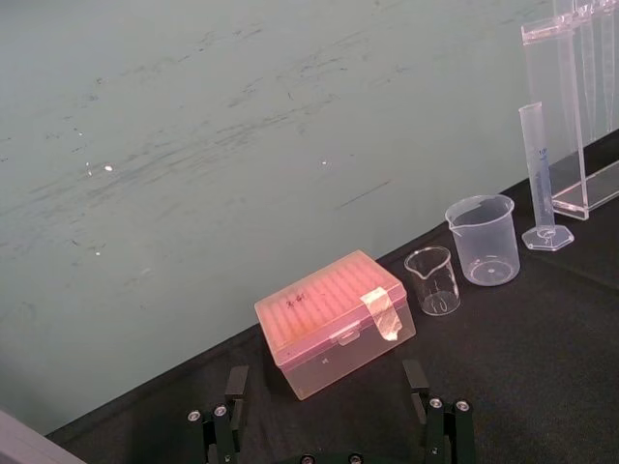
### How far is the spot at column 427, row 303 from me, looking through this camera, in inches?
13.5 in

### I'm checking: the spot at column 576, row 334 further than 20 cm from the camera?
yep

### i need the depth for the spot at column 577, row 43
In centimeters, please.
29.6 cm

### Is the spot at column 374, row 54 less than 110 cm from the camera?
yep

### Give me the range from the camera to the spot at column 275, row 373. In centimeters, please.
38.3 cm

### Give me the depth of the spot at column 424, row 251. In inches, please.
13.2 in

